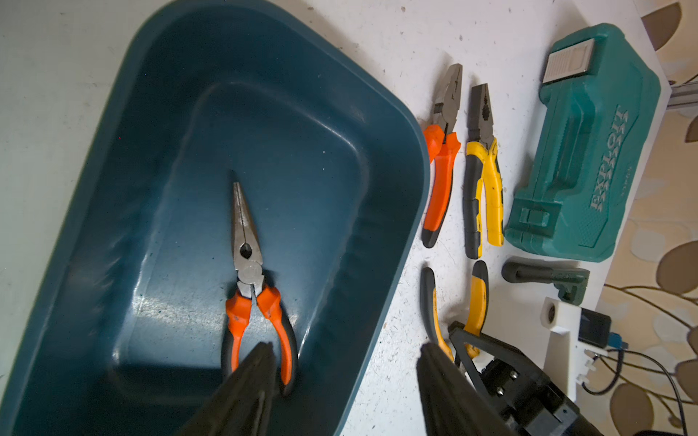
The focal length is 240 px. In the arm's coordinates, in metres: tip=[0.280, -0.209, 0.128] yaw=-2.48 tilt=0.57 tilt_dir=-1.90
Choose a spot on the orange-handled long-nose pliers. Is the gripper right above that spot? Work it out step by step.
Orange-handled long-nose pliers: at (247, 260)
Going straight down, the gripper lands at: (280, 262)
Offset right in the image ≈ -0.025 m
Offset up in the image ≈ 0.008 m
Image right, in the arm's axes = (cos(yaw), sin(yaw)) = (cos(-2.48), sin(-2.48)) = (-0.789, -0.614)
Image up, in the arm's axes = (-sin(yaw), cos(yaw)) = (0.614, -0.789)
Move = offset right · image right + offset up · image up = -0.025 · (-0.789, -0.614) + 0.008 · (0.614, -0.789) = (0.025, 0.009) m
Target = tip + move = (0.280, -0.209) + (0.025, 0.009) = (0.305, -0.200) m
Length of the move = √(0.025² + 0.009²) = 0.027 m
Lined up (within 0.02 m)? 0.027 ≥ 0.02, so no
